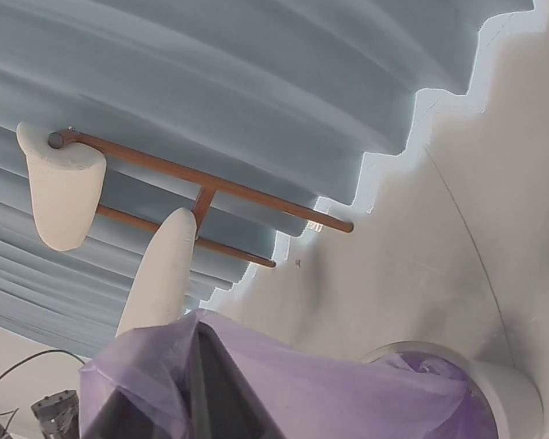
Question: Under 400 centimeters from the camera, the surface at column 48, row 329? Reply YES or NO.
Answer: YES

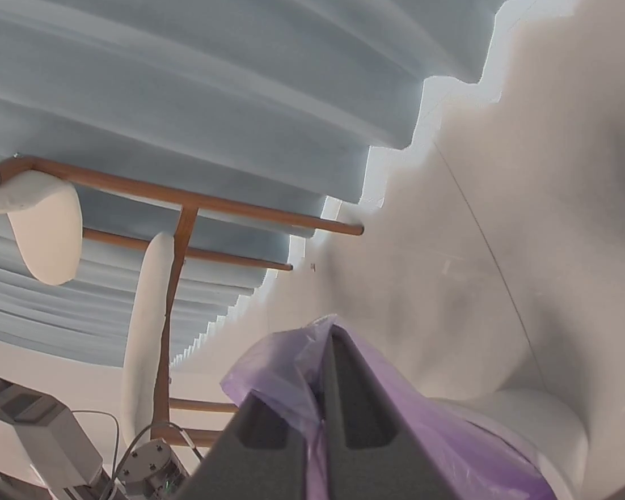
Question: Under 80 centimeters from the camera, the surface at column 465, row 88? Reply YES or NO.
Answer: YES

